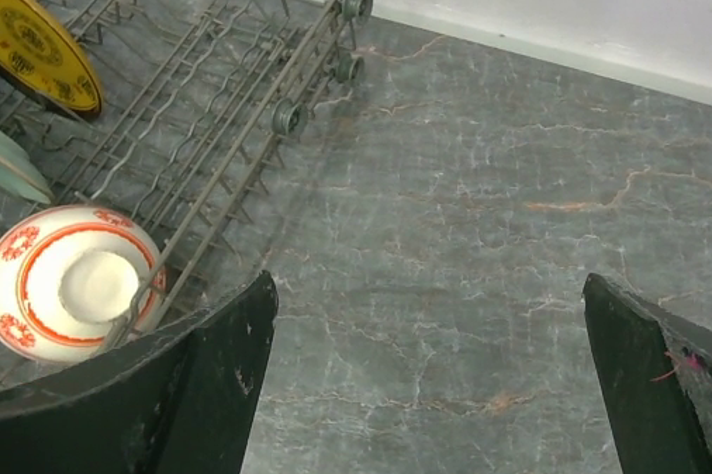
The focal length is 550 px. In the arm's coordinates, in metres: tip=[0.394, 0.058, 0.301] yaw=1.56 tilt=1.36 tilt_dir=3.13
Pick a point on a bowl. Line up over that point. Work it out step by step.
Bowl: pixel (68, 270)
Where the gripper would land: (426, 431)
Error right in the picture ≈ -0.230 m
Error up in the picture ≈ 0.084 m
Picture right, in the arm's axes = (cos(yaw), sin(yaw)) = (cos(1.56), sin(1.56)) = (0.011, 1.000)
Picture up, in the arm's axes = (-sin(yaw), cos(yaw)) = (-1.000, 0.011)
Move = error right × picture right + error up × picture up = -0.230 × (0.011, 1.000) + 0.084 × (-1.000, 0.011) = (-0.087, -0.229) m
Target = tip + move = (0.394, 0.058) + (-0.087, -0.229) = (0.307, -0.171) m
Length of the move = √((-0.087)² + (-0.229)²) = 0.245 m
Lined up already (within 0.02 m)? 0.245 ≥ 0.02, so no
